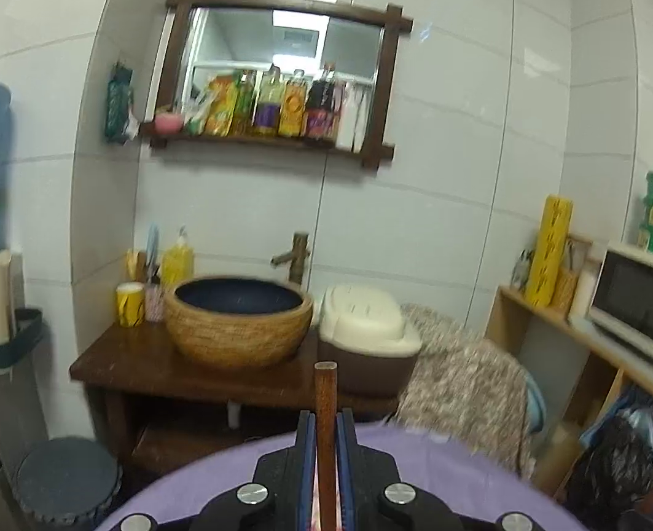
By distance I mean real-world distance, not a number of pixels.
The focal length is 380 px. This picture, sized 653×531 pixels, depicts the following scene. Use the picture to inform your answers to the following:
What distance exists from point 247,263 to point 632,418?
118.0cm

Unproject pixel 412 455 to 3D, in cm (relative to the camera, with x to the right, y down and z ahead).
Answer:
(15.3, 32.7, 58.6)

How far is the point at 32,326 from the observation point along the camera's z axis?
0.651 m

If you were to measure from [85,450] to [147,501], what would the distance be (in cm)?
54.7

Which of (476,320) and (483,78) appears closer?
(483,78)

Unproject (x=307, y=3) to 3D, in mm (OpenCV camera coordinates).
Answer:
(-58, -838, 983)

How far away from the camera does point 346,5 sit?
3.267 feet

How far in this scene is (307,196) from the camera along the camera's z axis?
3.833 feet

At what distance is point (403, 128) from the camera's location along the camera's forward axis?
1.153 meters

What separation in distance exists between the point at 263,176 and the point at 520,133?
91.6 centimetres

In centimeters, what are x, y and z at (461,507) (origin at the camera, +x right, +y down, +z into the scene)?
(21.5, 36.8, 46.9)

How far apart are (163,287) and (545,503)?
1071 millimetres

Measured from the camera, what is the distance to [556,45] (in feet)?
3.668

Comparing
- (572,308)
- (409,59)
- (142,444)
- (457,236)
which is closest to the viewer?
(142,444)

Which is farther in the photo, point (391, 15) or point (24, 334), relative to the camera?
point (391, 15)

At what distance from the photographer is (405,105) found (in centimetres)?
113.6

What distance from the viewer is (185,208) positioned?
113.0 centimetres

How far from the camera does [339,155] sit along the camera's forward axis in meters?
1.153

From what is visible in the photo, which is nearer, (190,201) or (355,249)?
(190,201)

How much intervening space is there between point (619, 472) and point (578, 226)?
0.868 metres

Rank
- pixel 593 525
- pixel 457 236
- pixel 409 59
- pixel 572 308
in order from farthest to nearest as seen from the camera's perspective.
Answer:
pixel 457 236, pixel 409 59, pixel 572 308, pixel 593 525

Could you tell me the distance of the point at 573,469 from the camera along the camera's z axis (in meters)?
0.710

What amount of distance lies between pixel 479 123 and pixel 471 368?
2.752 feet
